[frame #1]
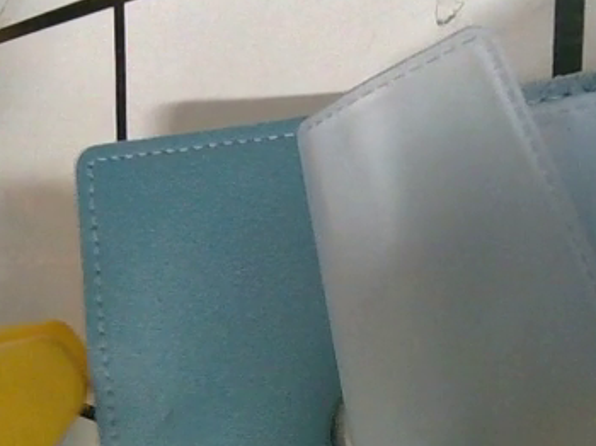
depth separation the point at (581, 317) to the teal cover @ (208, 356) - 0.035 meters
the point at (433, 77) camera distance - 0.085 meters
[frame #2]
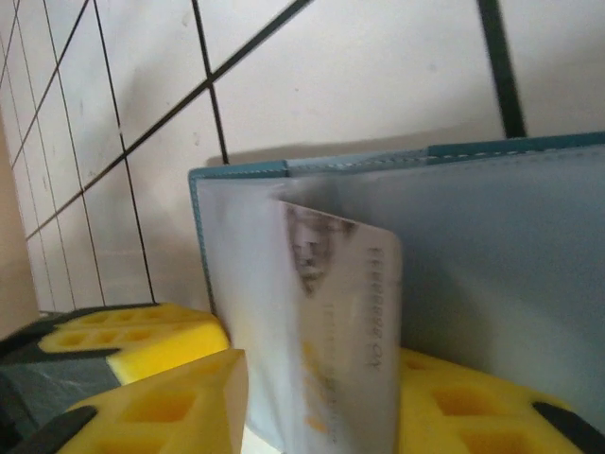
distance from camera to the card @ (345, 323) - 0.078 meters
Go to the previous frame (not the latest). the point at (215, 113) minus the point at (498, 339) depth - 0.053 meters
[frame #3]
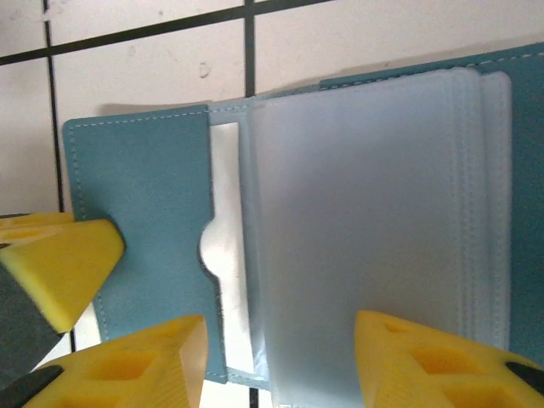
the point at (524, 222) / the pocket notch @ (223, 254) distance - 0.093 meters
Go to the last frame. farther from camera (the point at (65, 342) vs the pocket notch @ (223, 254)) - the point at (65, 342)
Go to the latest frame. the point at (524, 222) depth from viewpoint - 0.086 meters
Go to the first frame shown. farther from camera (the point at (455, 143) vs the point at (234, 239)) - the point at (234, 239)
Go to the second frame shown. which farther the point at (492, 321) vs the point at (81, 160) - the point at (81, 160)
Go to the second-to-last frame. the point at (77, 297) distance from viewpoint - 0.348 meters
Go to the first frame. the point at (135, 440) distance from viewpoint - 0.122 meters
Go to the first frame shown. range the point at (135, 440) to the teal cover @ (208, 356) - 0.024 meters
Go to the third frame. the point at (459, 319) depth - 0.087 meters
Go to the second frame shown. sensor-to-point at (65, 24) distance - 0.260 meters
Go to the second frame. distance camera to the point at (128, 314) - 0.157 meters
